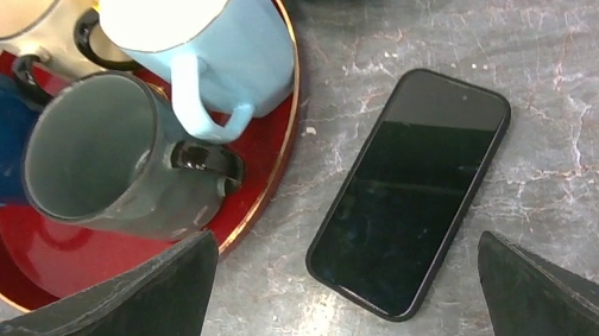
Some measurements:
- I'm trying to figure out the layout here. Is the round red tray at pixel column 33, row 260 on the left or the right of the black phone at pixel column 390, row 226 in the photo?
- Left
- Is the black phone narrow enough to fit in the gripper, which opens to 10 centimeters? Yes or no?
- Yes
